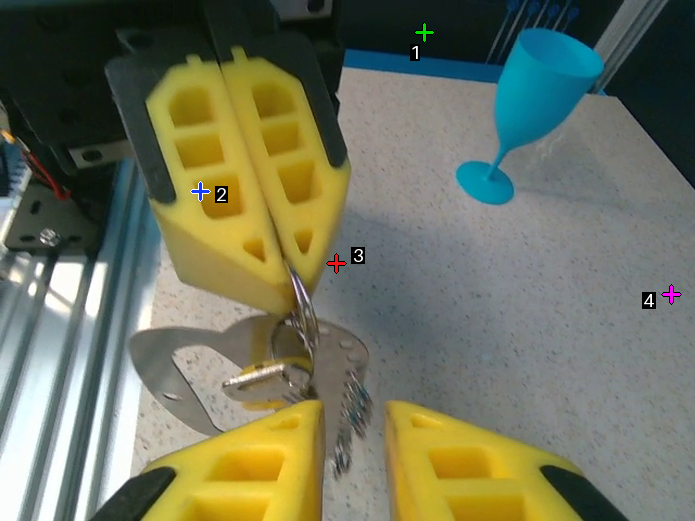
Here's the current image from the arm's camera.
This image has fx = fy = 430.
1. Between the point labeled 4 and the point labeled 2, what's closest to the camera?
The point labeled 2.
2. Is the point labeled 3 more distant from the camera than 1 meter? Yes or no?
No.
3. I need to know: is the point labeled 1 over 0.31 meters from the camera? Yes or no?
Yes.
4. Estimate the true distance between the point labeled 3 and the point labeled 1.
0.473 meters.
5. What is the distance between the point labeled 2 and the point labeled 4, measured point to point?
0.541 meters.
